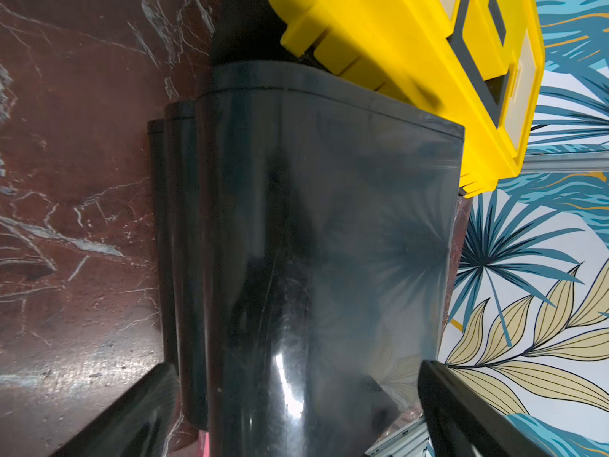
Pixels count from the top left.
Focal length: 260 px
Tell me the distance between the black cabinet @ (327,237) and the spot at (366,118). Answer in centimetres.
5.3
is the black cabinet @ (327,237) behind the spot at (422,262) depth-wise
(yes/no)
no
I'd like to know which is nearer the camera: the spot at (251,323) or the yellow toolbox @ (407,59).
spot at (251,323)
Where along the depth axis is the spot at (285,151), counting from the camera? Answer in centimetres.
9.3
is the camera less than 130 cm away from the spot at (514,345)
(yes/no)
yes
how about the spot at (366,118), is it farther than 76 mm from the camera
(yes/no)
yes
